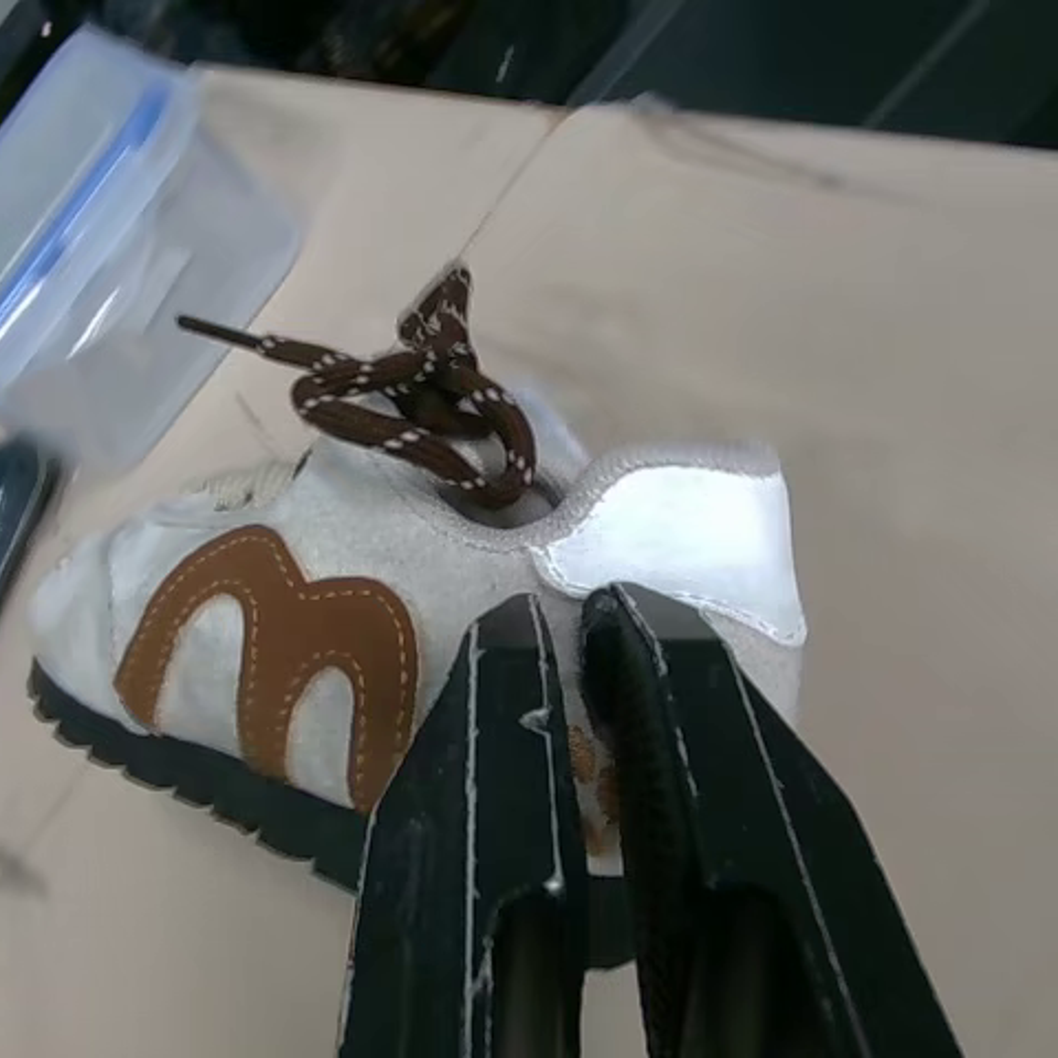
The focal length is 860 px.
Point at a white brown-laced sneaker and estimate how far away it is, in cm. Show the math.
Position in the image: (247, 644)
Endpoints: (305, 856), (549, 409)
Span in pixels = sqrt((549 - 305)^2 + (856 - 409)^2) = 509 px
Real span ≈ 8.0 cm
Distance from the camera = focal length * real span / span in pixels = 860 * 8.0 / 509 = 13.5 cm
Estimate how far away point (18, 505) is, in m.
0.34
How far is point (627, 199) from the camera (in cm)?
22.2
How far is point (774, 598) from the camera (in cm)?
10.9
